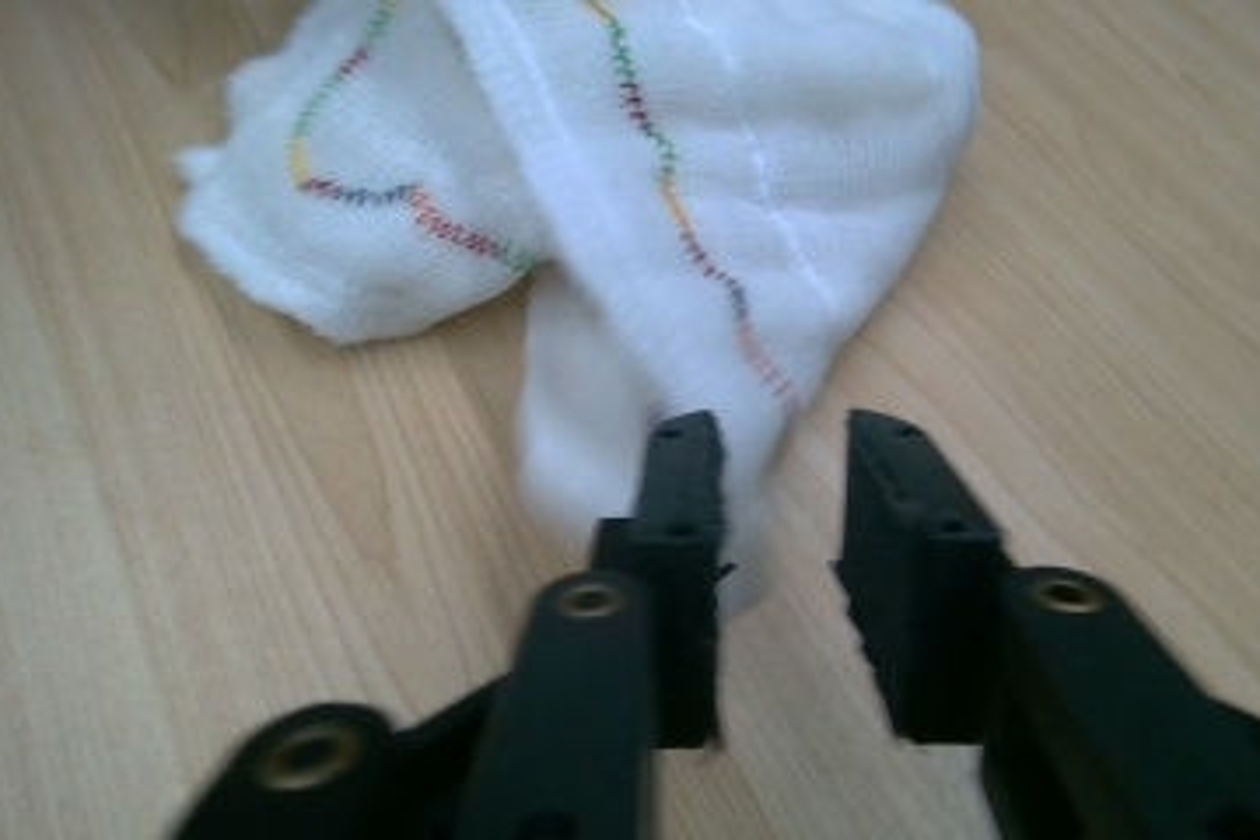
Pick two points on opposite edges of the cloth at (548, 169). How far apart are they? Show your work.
True size ≈ 14.4 cm
Endpoints: (289, 46), (861, 319)
Size in pixels = √((861 - 289)² + (319 - 46)²) = 634 px
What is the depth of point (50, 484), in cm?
13.8
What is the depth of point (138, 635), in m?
0.128
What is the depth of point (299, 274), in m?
0.155
